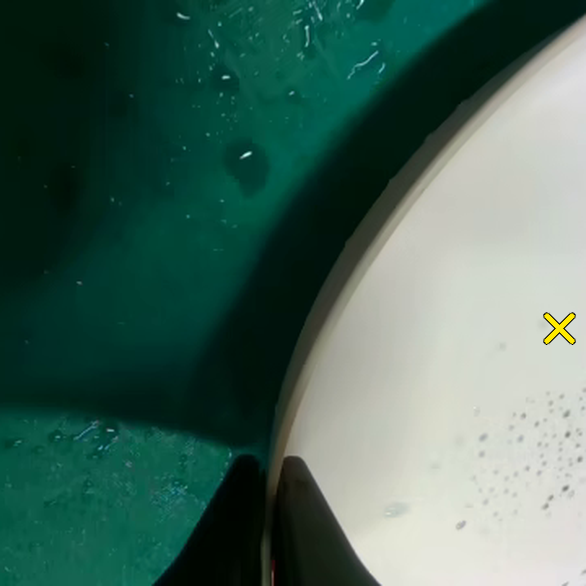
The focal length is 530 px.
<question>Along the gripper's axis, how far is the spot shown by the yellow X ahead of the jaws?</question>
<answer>About 0.036 metres</answer>
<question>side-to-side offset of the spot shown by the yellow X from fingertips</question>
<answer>0.068 metres right</answer>
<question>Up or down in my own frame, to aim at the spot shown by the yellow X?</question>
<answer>Up</answer>
